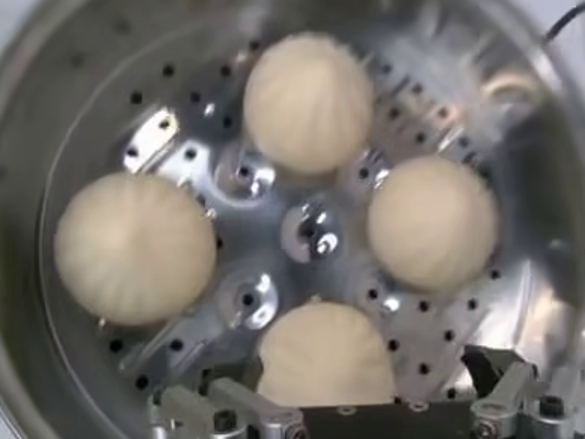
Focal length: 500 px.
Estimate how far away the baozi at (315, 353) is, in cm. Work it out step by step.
Actual span ~ 6.7 cm
Opposite edges: (260, 353), (388, 353)
Span in pixels = 388 - 260 = 128 px
Distance from the camera = focal length * actual span / span in pixels = 500 * 6.7 / 128 = 26.2 cm
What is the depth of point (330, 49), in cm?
25.0
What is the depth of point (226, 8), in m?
0.28
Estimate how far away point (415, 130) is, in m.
0.31
